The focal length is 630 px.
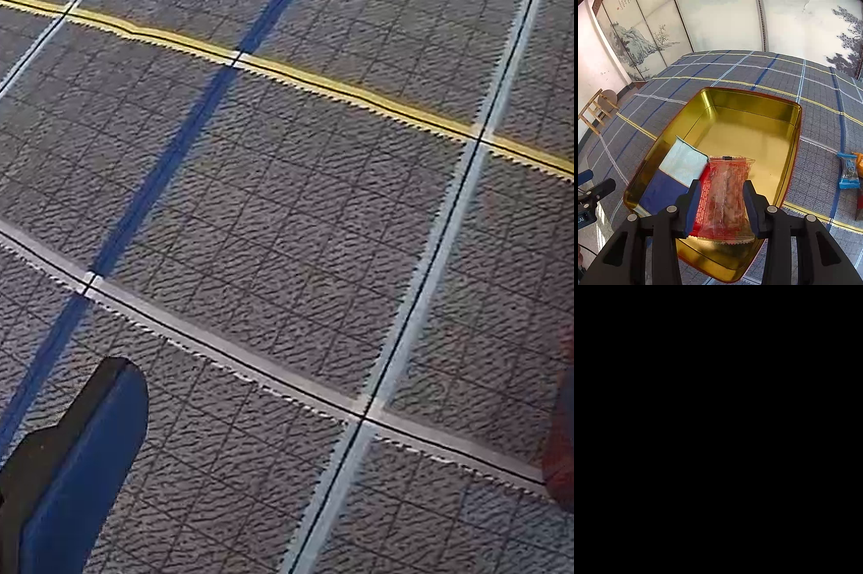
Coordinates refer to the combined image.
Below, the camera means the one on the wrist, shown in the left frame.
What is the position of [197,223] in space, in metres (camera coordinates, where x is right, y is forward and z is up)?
(-0.032, 0.219, 0.022)

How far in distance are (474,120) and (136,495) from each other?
0.582 ft

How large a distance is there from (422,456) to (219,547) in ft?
0.215

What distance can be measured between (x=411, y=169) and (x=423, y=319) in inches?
2.26

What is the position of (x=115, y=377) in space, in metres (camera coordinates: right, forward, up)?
(-0.029, 0.103, -0.016)

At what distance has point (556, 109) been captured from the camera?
0.722ft

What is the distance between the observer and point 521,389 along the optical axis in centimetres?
18.1

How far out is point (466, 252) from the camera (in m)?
0.201

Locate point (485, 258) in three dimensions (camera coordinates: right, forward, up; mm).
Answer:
(66, 200, 9)

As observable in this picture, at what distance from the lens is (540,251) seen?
198 mm

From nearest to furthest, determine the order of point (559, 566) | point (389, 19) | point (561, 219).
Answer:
point (559, 566) → point (561, 219) → point (389, 19)

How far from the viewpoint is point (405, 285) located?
0.656 feet

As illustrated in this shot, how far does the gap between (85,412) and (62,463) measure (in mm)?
12

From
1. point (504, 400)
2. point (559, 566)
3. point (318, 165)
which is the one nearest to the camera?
point (559, 566)

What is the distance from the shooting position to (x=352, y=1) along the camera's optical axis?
10.01 inches

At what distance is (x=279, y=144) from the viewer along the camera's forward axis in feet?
0.750

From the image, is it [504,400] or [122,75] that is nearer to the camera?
[504,400]

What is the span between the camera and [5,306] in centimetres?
21.4

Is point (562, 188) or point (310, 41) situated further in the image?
point (310, 41)

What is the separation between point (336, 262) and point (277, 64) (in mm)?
93

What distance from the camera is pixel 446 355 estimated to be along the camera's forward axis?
188mm

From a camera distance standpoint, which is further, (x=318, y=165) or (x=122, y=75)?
(x=122, y=75)

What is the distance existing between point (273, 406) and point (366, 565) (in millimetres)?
55
